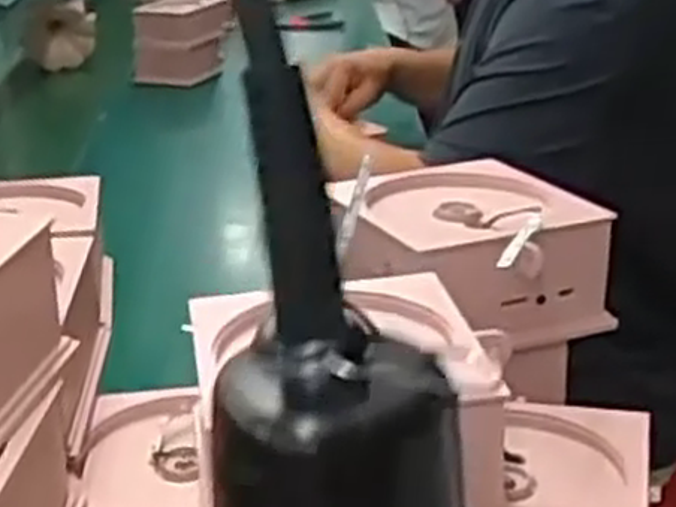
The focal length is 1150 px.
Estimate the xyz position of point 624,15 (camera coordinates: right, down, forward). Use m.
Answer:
(0.227, -0.191, 0.952)

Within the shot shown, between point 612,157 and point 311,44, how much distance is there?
927 mm

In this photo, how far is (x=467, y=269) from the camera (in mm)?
510

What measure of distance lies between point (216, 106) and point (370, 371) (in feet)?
5.160

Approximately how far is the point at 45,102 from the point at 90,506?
1.453 m

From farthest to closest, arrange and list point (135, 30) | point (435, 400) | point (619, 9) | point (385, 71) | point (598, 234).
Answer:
point (135, 30) → point (385, 71) → point (619, 9) → point (598, 234) → point (435, 400)

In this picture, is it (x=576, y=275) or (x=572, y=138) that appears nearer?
(x=576, y=275)

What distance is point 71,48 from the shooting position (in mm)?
1742

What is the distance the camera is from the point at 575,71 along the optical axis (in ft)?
3.135

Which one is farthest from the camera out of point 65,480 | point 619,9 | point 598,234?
point 619,9

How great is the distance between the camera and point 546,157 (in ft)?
3.237

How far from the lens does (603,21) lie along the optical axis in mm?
950

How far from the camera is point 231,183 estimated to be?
6.049 feet

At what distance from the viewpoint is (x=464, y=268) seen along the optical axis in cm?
50.9

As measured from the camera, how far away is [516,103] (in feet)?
3.165

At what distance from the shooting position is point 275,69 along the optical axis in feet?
0.552

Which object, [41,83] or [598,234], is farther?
[41,83]

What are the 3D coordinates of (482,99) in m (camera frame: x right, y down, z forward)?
(0.117, -0.127, 0.963)

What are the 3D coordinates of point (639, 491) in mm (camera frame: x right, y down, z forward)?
(110, 88, 440)

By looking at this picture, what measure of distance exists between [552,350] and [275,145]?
392 mm

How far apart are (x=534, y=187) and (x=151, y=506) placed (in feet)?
0.839

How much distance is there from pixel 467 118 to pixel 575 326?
0.449 m
